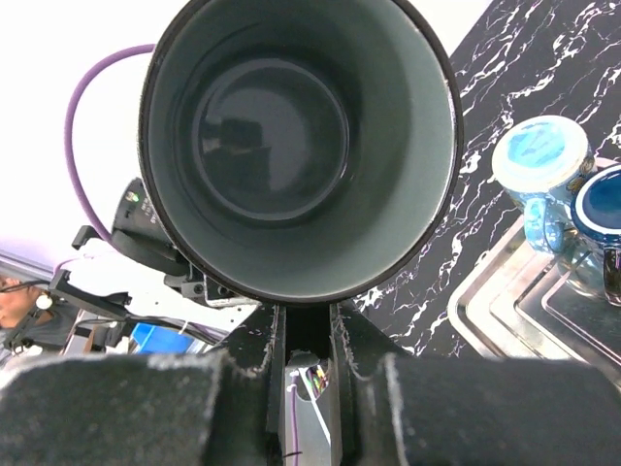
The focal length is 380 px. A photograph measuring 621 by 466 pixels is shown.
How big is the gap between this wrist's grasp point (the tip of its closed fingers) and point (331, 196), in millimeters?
37

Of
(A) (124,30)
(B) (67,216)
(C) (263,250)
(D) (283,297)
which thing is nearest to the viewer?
(D) (283,297)

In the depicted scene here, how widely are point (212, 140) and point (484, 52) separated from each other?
70.6 centimetres

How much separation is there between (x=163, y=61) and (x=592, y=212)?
0.38 meters

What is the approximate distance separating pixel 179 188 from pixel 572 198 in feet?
1.25

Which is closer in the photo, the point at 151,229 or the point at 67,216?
the point at 151,229

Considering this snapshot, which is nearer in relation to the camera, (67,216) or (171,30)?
(171,30)

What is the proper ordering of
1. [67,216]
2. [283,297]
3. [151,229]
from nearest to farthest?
1. [283,297]
2. [151,229]
3. [67,216]

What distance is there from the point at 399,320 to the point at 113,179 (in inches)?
21.77

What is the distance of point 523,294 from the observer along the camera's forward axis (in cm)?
43.5

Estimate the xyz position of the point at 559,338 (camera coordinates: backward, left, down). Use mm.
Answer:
(-387, -252, 104)

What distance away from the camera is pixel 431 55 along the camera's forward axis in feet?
0.34

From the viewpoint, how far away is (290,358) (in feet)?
0.40

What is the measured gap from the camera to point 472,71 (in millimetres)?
678

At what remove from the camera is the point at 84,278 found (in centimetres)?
43.9

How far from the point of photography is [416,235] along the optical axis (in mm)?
113

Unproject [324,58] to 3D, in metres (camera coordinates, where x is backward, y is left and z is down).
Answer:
(-0.127, -0.003, -0.060)

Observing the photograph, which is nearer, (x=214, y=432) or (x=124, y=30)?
(x=214, y=432)

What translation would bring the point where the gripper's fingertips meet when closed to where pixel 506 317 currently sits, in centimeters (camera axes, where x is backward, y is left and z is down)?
(-28.8, -22.4, 7.4)

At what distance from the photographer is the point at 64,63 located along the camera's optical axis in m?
0.58

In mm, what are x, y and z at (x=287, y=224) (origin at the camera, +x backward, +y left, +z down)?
(-149, 10, -5)

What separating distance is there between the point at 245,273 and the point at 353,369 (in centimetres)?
5.7

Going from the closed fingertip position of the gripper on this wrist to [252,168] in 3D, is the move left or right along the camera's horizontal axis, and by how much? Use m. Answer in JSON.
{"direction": "left", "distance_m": 0.021}

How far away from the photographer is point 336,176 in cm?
15.2

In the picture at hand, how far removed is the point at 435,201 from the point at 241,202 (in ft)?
0.23

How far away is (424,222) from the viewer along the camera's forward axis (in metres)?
0.11

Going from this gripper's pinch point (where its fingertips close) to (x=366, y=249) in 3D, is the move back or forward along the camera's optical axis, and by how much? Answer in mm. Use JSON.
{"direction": "back", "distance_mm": 25}
